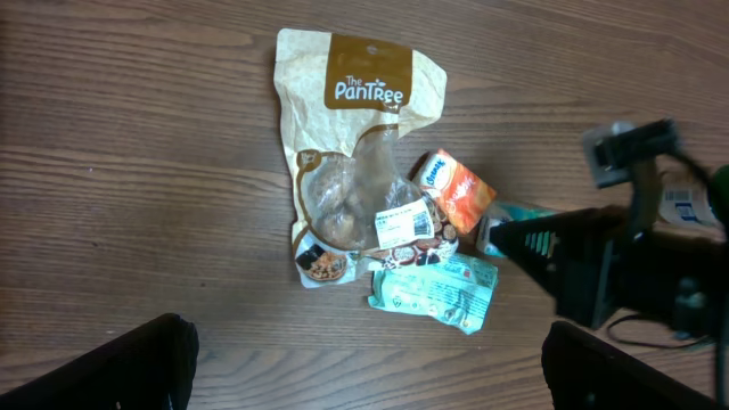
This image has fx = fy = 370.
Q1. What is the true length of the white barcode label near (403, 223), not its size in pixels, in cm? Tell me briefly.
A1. 4.7 centimetres, roughly.

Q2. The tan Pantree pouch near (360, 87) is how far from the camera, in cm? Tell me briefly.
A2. That's 28.6 centimetres.

